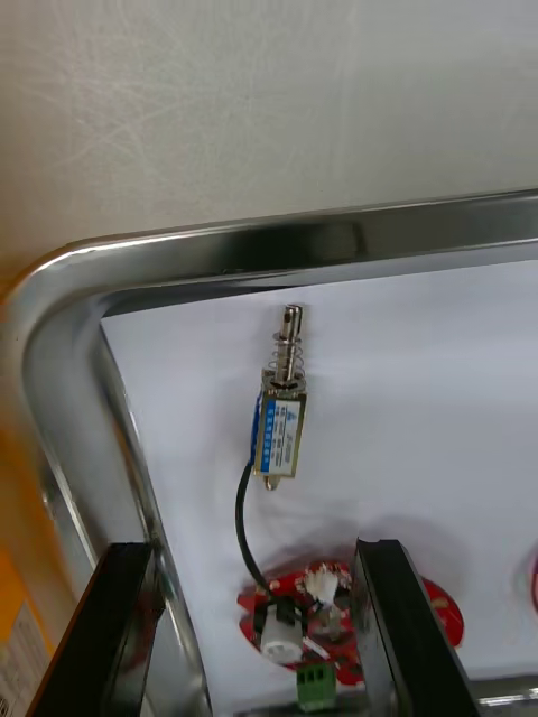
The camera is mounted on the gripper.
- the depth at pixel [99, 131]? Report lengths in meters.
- 0.112 m
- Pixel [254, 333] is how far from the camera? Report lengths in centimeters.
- 13.5 cm
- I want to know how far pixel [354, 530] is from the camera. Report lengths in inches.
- 6.7 in
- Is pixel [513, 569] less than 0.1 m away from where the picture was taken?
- no
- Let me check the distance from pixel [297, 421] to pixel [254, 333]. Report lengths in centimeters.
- 2.9 cm
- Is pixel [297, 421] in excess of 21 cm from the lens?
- no
